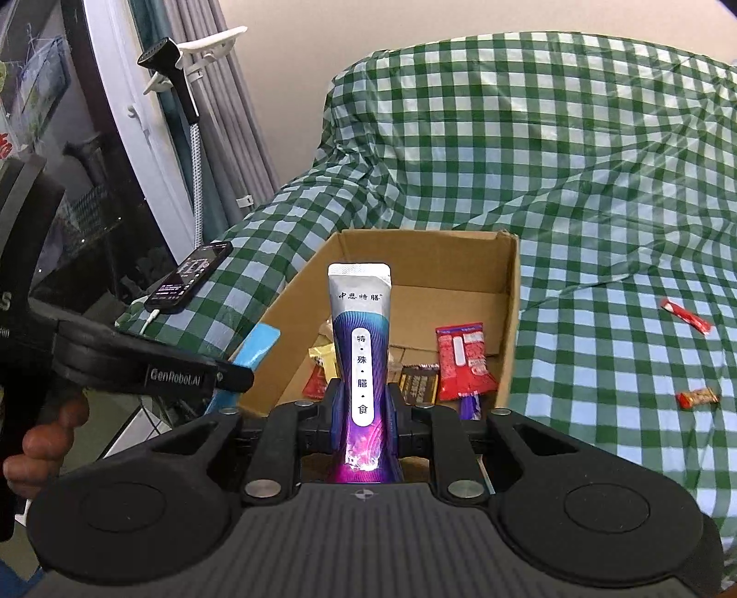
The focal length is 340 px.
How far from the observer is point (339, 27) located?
719mm

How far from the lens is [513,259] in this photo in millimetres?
434

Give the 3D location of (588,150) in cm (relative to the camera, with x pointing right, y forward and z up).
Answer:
(45.0, 53.4, 31.8)

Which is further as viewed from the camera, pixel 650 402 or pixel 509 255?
pixel 509 255

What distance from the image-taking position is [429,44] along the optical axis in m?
0.590

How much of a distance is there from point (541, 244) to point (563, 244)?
4.4 cm

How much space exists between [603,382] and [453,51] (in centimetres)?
69.3

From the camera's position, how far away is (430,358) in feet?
1.424

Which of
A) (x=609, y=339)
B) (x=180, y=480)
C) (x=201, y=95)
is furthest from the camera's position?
(x=201, y=95)

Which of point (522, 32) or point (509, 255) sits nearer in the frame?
point (509, 255)

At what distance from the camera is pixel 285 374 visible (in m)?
0.442

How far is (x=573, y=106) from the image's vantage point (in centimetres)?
51.5

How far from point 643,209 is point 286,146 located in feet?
3.461

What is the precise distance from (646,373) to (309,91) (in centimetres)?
108.1

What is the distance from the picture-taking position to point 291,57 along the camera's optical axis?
831mm

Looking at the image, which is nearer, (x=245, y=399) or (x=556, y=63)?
(x=245, y=399)

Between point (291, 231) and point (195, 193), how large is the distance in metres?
0.432

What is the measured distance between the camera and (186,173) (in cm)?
90.9

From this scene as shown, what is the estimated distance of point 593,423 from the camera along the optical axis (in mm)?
317

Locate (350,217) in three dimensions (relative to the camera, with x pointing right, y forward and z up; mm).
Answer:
(-28, 666, 180)

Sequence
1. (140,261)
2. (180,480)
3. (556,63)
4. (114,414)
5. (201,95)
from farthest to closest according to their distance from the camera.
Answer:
(140,261) → (114,414) → (201,95) → (556,63) → (180,480)

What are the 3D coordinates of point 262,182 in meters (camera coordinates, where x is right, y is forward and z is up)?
(-0.347, 1.080, 0.426)

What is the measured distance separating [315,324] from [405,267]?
16.6 cm
